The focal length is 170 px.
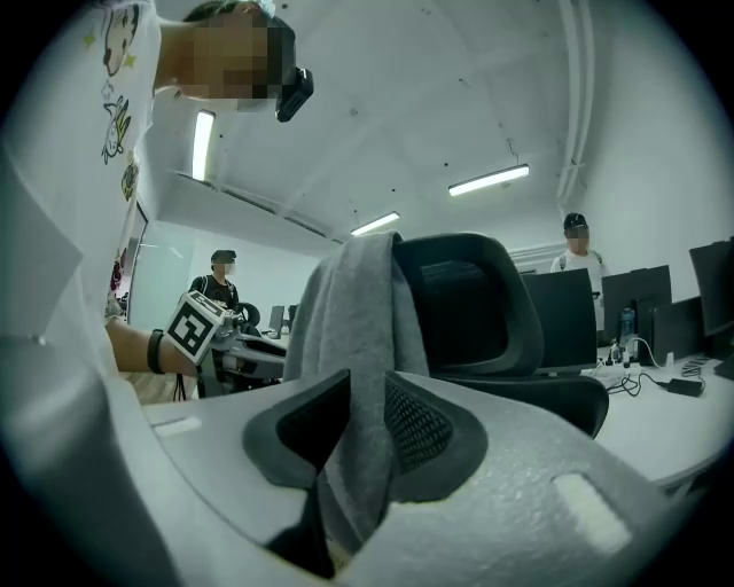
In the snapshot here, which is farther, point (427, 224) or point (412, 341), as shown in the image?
point (427, 224)

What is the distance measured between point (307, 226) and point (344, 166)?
1.806 meters

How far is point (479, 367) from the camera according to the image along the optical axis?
0.159m

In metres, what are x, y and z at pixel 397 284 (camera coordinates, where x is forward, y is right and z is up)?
(0.160, 0.028, 0.004)

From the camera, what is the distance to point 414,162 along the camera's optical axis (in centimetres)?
219.3

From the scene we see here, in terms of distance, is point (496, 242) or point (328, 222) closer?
point (496, 242)

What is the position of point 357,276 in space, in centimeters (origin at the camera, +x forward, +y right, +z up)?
(15.5, -0.9, 1.1)

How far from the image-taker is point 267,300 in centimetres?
293.1

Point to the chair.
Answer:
(469,310)

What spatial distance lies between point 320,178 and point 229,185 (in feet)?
5.664

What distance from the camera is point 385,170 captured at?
2381 millimetres

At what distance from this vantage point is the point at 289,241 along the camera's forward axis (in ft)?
11.209

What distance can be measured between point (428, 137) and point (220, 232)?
3.540 metres

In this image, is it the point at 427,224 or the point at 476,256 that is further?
the point at 427,224

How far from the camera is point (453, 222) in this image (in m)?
3.159

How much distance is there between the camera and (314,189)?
110.27 inches

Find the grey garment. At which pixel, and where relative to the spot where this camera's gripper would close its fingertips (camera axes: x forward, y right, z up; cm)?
[357,310], offset (3.5, -0.2, 3.5)

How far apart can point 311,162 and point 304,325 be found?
2916mm

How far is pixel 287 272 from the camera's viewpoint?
3.296 metres
